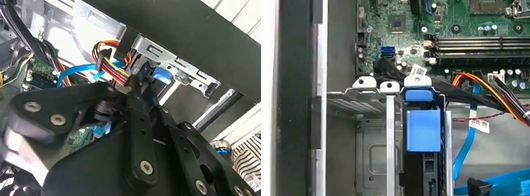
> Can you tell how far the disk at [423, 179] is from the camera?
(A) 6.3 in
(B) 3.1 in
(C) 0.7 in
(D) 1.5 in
A
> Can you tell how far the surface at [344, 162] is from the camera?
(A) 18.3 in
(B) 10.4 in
B
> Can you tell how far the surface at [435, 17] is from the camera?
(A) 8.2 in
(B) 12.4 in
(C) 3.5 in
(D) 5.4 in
B
